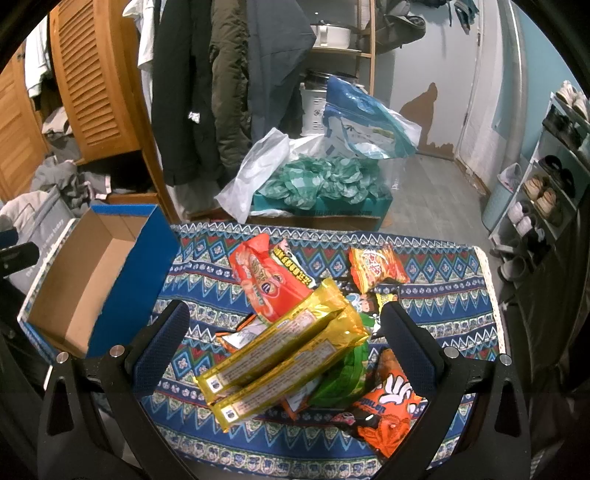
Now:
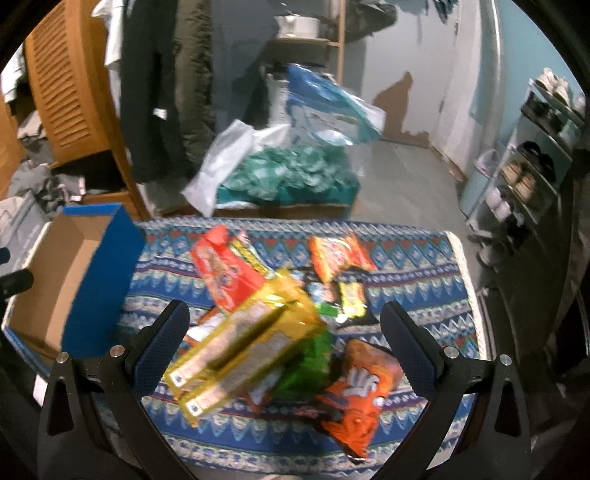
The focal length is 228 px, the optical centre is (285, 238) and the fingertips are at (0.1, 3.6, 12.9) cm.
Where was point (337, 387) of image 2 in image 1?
[375, 394]
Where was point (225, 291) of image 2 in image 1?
[266, 299]
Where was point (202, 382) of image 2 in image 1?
[241, 388]
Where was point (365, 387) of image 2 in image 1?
[401, 394]
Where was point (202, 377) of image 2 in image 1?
[241, 383]
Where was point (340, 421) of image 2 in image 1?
[376, 427]
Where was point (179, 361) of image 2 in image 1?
[217, 367]
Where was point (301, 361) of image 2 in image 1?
[341, 369]
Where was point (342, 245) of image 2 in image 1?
[379, 257]
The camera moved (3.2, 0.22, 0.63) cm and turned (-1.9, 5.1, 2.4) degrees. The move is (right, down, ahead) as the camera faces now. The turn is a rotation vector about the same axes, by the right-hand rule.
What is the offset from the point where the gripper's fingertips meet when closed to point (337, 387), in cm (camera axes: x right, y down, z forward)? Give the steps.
In image 1: (375, 394)
Lens distortion: too large to triangulate
Depth ≈ 19.9 cm
Right of the camera ≈ 5.5 cm
Down from the camera ≈ 15.6 cm
From the fingertips = (right, down, depth) - fingertips = (5.5, 15.6, 19.9) - (0.1, 3.6, 12.9) = (5.4, 12.0, 7.0) cm
Between the fingers? no
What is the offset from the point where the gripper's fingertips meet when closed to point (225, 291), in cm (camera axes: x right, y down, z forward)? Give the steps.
In image 1: (266, 299)
Lens distortion: too large to triangulate
Depth ≈ 29.6 cm
Right of the camera ≈ -8.1 cm
Down from the camera ≈ 7.2 cm
From the fingertips = (right, down, depth) - fingertips = (-8.1, 7.2, 29.6) - (0.1, 3.6, 12.9) = (-8.2, 3.6, 16.7) cm
Between the fingers? no
